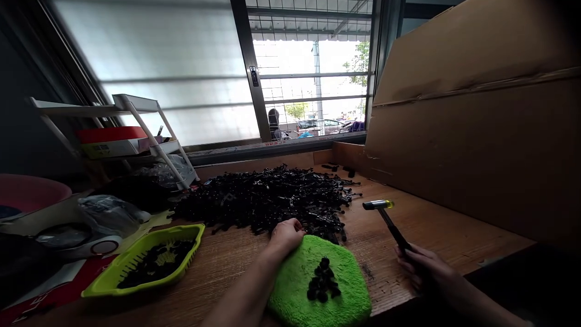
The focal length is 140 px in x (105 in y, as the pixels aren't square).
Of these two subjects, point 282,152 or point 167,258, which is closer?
point 167,258

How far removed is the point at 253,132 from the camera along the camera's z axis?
0.88 m

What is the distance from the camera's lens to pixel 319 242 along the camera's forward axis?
0.35 m

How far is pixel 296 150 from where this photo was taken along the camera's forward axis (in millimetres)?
962

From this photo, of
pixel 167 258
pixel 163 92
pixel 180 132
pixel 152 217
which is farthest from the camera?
pixel 180 132

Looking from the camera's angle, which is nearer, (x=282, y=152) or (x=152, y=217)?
(x=152, y=217)

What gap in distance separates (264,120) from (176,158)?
1.742 feet

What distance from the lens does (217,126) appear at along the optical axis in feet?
2.77

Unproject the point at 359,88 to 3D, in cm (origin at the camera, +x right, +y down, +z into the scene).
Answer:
(292.3, -428.4, 649.7)

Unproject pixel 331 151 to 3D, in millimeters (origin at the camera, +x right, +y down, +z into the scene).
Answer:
(281, -112, 1045)

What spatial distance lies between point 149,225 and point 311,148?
0.94 metres

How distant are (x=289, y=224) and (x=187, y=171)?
65.9 centimetres

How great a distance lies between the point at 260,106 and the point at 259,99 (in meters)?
0.05

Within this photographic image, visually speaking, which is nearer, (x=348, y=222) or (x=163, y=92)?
(x=348, y=222)

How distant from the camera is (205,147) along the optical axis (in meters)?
0.81

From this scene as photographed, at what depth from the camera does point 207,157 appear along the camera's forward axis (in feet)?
2.61

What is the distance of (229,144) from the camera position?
831mm

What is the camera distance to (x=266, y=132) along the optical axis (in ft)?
2.86

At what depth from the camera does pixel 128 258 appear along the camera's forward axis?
0.32 m

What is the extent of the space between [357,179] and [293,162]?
1.379 feet

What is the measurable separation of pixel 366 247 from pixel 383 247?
0.128ft

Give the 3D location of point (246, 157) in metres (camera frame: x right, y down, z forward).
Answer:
(-0.267, -0.045, 0.845)

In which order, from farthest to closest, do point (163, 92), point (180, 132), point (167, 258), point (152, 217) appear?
point (180, 132) → point (163, 92) → point (152, 217) → point (167, 258)
